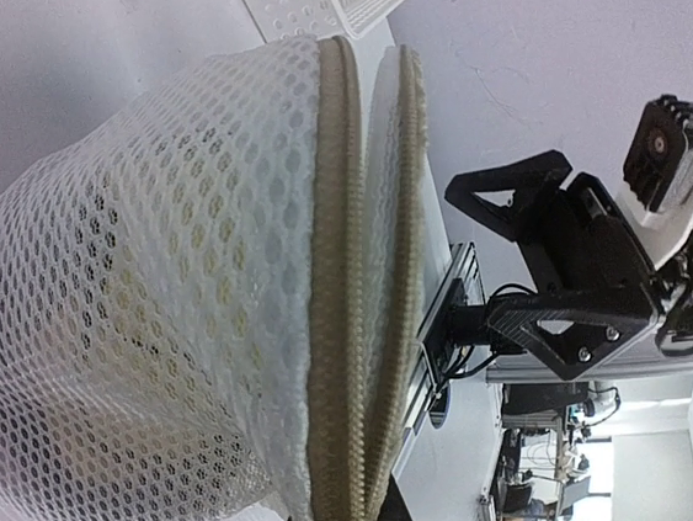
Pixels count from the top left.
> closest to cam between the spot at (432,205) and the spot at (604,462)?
the spot at (432,205)
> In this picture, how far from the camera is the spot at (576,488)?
2182 millimeters
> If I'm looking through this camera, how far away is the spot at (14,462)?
123 millimeters
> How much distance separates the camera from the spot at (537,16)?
529 millimeters
